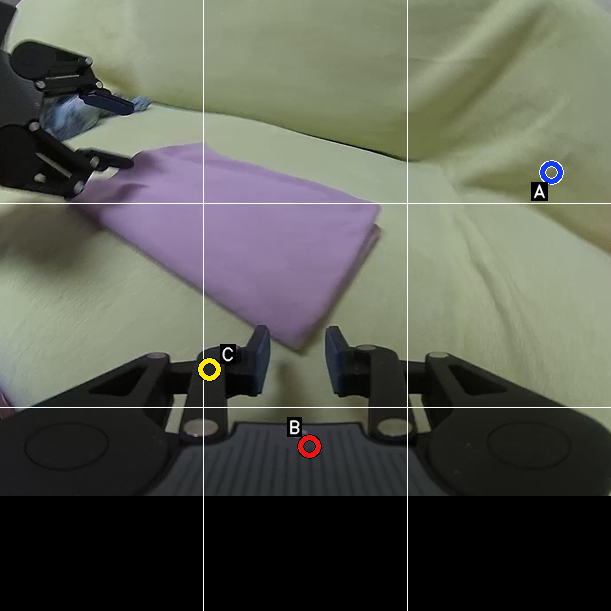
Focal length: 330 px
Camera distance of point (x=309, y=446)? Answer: 5.3 cm
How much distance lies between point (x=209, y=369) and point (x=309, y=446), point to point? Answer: 3.8 cm
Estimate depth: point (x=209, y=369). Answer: 8.1 cm
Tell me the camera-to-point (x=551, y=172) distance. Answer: 40.7 cm
